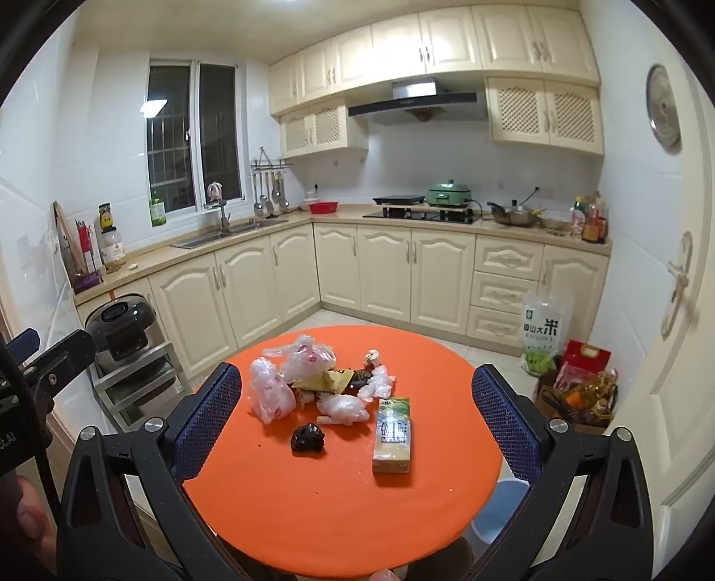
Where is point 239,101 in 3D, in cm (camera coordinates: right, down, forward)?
(-99.2, -161.7, 183.5)

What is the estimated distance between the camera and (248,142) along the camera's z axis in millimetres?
2002

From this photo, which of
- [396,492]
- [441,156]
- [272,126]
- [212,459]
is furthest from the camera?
[272,126]

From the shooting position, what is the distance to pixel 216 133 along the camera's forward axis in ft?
5.849

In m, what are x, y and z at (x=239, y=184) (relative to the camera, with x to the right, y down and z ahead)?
(-0.979, -0.883, 2.098)

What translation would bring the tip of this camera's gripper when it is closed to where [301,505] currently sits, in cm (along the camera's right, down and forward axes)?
(-6.7, 23.5, 13.1)

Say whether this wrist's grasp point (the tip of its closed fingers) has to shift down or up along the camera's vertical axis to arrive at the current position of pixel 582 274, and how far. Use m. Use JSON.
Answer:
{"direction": "up", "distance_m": 0.110}

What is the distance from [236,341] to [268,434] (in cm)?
138.0

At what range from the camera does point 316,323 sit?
80.98 inches

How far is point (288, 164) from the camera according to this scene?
2.400 metres

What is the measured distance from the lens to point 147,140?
1327mm

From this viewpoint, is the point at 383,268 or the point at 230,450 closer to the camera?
the point at 230,450

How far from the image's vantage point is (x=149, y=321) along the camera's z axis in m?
0.672

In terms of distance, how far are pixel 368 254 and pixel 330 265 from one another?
360mm

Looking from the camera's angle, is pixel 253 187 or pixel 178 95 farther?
pixel 253 187

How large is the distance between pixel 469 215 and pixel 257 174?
5.765 ft

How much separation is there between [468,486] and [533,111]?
1.850m

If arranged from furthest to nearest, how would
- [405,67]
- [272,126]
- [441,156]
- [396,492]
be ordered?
[272,126]
[441,156]
[405,67]
[396,492]

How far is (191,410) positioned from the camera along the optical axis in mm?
77

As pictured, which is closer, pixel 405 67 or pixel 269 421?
pixel 269 421

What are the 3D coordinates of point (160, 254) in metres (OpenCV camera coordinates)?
(-1.135, -0.200, 1.321)

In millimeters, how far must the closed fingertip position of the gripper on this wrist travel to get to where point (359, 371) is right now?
382

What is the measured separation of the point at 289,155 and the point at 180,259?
1.515 metres

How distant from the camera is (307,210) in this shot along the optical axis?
7.882 feet

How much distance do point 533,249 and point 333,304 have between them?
1505 mm

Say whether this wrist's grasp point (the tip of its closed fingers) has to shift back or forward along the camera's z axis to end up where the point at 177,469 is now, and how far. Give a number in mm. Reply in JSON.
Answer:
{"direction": "back", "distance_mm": 70}

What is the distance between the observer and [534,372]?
1.306 metres
